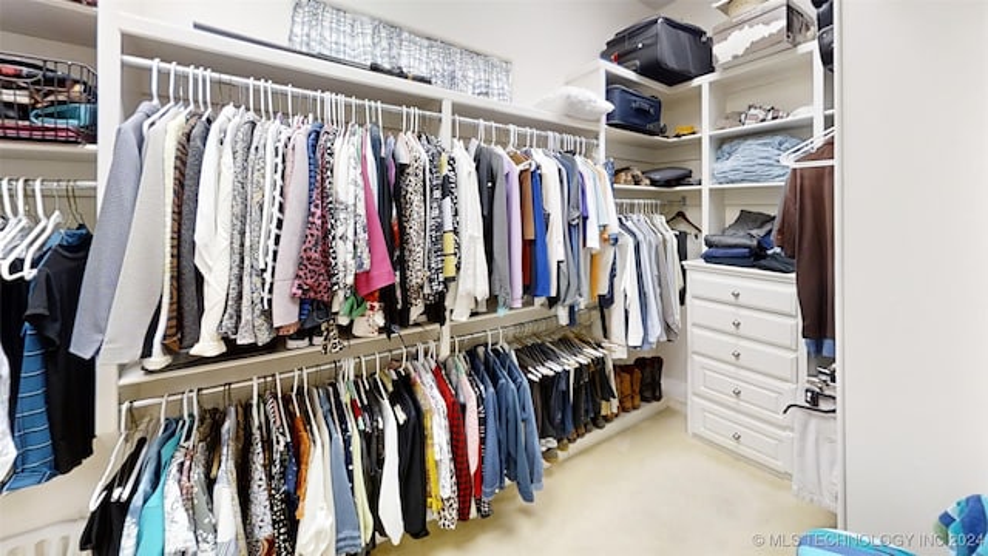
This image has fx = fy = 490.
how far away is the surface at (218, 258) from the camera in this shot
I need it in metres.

about 1.495 m

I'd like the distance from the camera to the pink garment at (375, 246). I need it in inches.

about 66.6 in

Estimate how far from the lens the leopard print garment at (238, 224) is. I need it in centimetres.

about 154.3 cm

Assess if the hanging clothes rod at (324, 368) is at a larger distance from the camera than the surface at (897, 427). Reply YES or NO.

YES

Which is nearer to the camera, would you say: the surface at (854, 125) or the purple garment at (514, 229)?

the surface at (854, 125)

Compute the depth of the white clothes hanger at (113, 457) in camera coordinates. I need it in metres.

about 1.562 m

